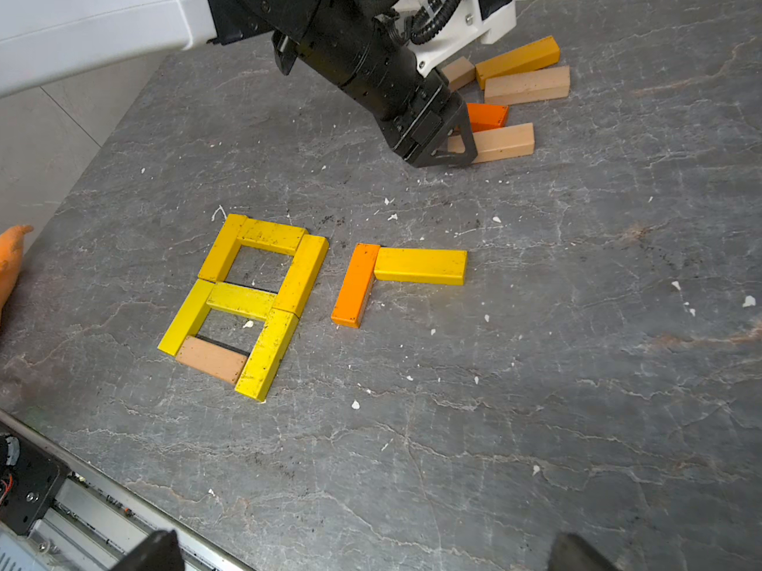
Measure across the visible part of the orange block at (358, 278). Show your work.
Actual size ≈ 8.7 cm
Edge pixels: (344, 325), (369, 244)
Size in pixels = √((369 − 344)² + (325 − 244)²) = 85 px
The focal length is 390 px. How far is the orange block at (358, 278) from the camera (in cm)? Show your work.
Distance = focal length × actual size ÷ size in pixels = 390 × 8.7 ÷ 85 = 39.9 cm
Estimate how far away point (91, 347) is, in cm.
49.4
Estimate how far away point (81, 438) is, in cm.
44.0
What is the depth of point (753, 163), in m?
0.350
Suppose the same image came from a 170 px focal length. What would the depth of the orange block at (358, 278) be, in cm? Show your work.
Distance = focal length × actual size ÷ size in pixels = 170 × 8.7 ÷ 85 = 17.4 cm
